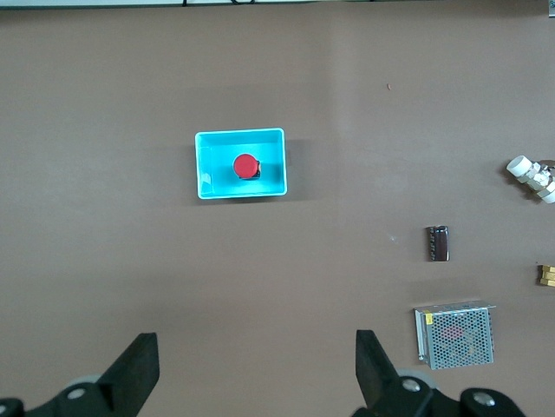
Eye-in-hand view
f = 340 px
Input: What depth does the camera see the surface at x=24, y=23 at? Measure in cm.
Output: ~61.1 centimetres
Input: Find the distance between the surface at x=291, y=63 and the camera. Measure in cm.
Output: ~60.9 centimetres
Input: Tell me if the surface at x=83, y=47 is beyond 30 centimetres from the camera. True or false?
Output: true
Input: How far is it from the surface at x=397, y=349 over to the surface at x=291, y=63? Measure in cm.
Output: ~56.1 centimetres
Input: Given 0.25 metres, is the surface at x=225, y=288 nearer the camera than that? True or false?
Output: false
